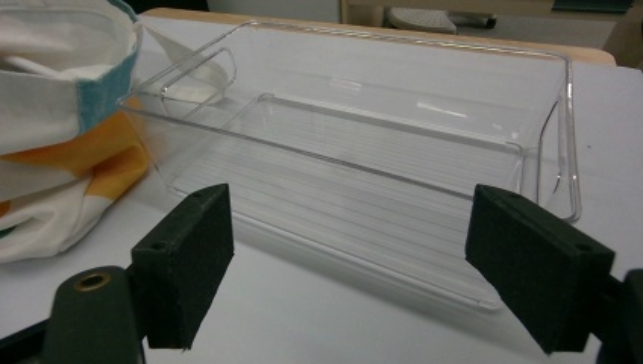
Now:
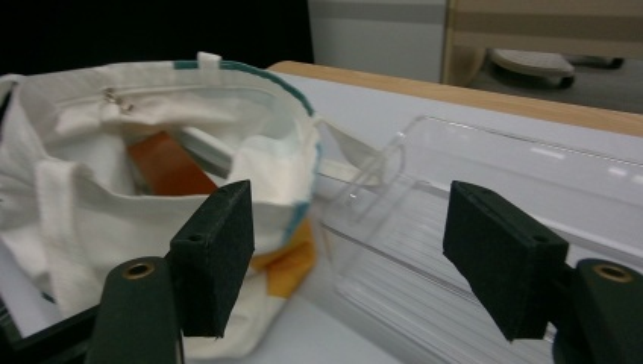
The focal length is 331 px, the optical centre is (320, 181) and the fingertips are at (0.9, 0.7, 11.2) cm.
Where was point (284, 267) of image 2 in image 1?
[111, 173]
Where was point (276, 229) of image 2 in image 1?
[68, 114]
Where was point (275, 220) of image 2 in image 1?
[59, 99]
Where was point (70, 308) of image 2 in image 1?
out of view
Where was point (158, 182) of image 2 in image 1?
out of view
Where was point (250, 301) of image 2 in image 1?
[63, 200]
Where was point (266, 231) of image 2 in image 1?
[57, 117]
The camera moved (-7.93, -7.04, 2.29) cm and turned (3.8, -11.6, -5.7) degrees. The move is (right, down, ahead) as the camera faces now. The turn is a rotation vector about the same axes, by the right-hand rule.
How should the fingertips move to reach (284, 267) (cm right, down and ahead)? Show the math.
In image 1: (111, 173)
Lens distortion: small
Corrected for the turn = (111, 173) rotated by (-3.8, 11.6, 5.7) degrees = (196, 179)
Shift in x = 196 − 284 = -88 px
Pixels from centre = 196 − 320 = -124 px
Depth = (focal length × move right − pixels from centre × move ahead) / shift = (331 × (-7.93) − (-124) × 2.29) / (-88) = (-2624.83 − (-283.96)) / (-88) = -2340.87 / (-88) = 26.6 cm
Right of the camera = (x − centre x) × depth / focal length = (284 − 320) × 26.6 / 331 = -2.9 cm
Down from the camera = (y − centre y) × depth / focal length = (267 − 181) × 26.6 / 331 = 6.9 cm
From the fingertips = (right, down, depth) − fingertips = (-2.9, 6.9, 26.6) − (0.9, 0.7, 11.2) = (-3.8, 6.2, 15.4) cm
Is that point where the fingertips would close? no
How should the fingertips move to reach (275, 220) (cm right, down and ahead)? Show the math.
In image 1: (59, 99)
Lens distortion: small
Corrected for the turn = (59, 99) rotated by (-3.8, 11.6, 5.7) degrees = (163, 111)
Shift in x = 163 − 275 = -112 px
Pixels from centre = 163 − 320 = -157 px
Depth = (focal length × move right − pixels from centre × move ahead) / shift = (331 × (-7.93) − (-157) × 2.29) / (-112) = (-2624.83 − (-359.53)) / (-112) = -2265.3 / (-112) = 20.2 cm
Right of the camera = (x − centre x) × depth / focal length = (275 − 320) × 20.2 / 331 = -2.7 cm
Down from the camera = (y − centre y) × depth / focal length = (220 − 181) × 20.2 / 331 = 2.4 cm
From the fingertips = (right, down, depth) − fingertips = (-2.7, 2.4, 20.2) − (0.9, 0.7, 11.2) = (-3.6, 1.7, 9.0) cm
Is that point where the fingertips would close? no
